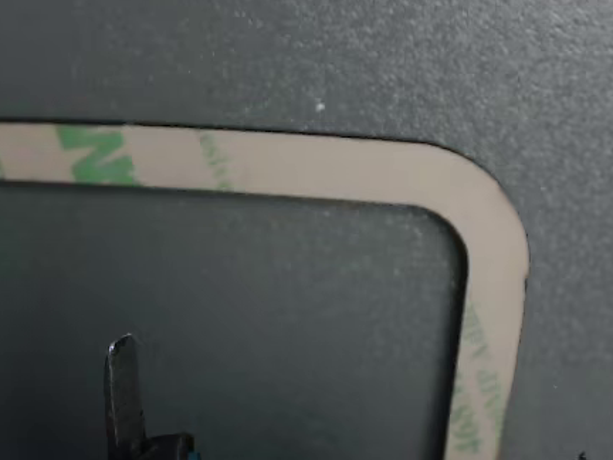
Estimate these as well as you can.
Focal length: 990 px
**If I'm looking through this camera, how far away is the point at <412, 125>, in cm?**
16.8cm

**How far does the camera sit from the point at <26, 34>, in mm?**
167mm

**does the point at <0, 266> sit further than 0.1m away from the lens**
yes

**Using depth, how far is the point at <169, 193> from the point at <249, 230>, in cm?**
1.6cm

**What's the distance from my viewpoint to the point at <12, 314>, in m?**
0.183m

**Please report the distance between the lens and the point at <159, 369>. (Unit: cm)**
18.4cm

